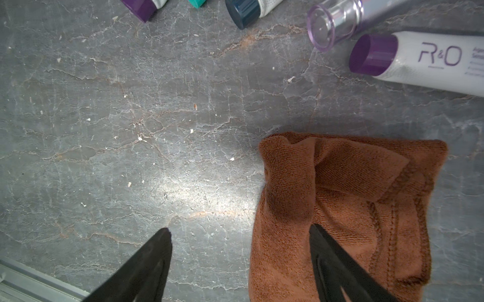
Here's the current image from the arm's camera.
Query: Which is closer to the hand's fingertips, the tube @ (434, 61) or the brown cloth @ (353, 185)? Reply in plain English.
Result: Comparing the tube @ (434, 61) with the brown cloth @ (353, 185), the fingertips are nearer to the brown cloth.
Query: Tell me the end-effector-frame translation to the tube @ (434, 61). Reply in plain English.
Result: Using the gripper's own axes, the move from the fingertips to the tube @ (434, 61) is 14.0 cm right, 8.5 cm up and 7.4 cm forward.
